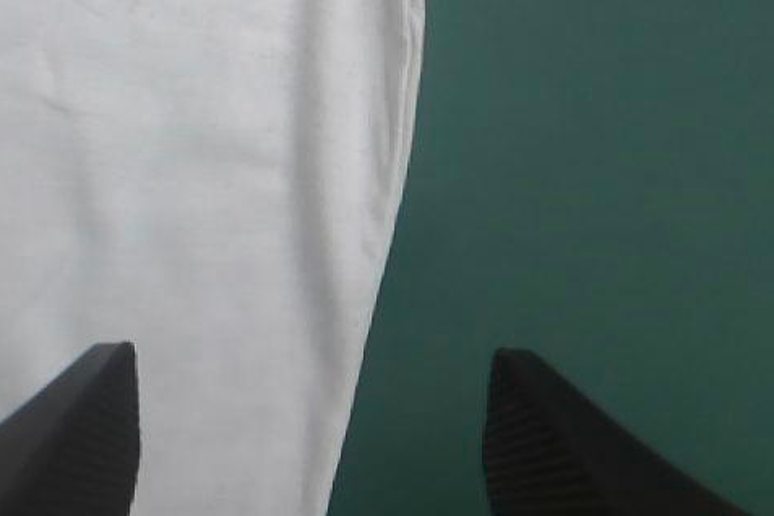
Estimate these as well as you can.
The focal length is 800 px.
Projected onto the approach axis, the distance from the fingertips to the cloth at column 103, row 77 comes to 0.127 m.
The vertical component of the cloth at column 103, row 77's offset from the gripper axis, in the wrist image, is 0.022 m up.
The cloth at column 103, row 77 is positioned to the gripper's left.
